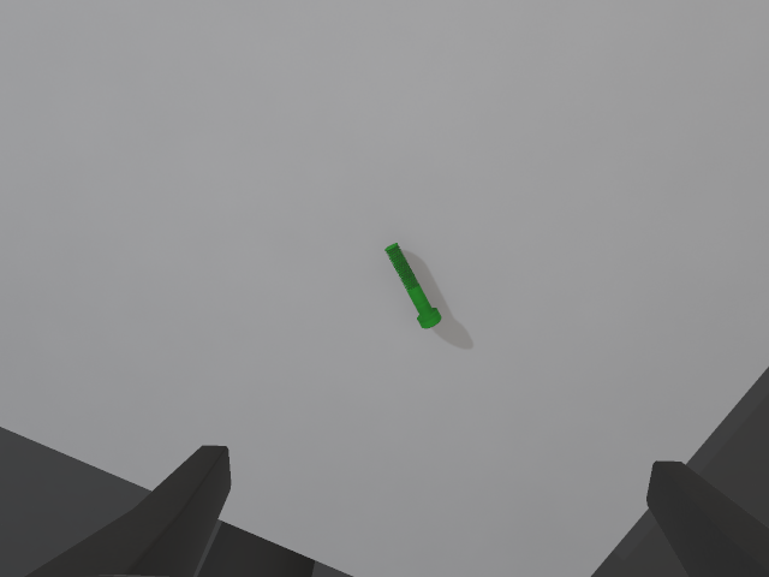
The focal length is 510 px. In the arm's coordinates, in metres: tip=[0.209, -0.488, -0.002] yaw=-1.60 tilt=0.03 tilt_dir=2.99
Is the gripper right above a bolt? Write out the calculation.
Bolt: pixel (413, 287)
Going straight down, the gripper lands at: (423, 323)
Offset right in the image ≈ -0.004 m
Offset up in the image ≈ 0.015 m
Image right, in the arm's axes = (cos(yaw), sin(yaw)) = (cos(-1.60), sin(-1.60)) = (-0.029, -1.000)
Image up, in the arm's axes = (-sin(yaw), cos(yaw)) = (1.000, -0.029)
Move = offset right * image right + offset up * image up = -0.004 * (-0.029, -1.000) + 0.015 * (1.000, -0.029) = (0.015, 0.004) m
Goal = tip + move = (0.209, -0.488) + (0.015, 0.004) = (0.224, -0.484) m
Length of the move = sqrt(0.015^2 + 0.004^2) = 0.016 m
Lined up (within 0.02 m)? 0.016 < 0.02, so yes
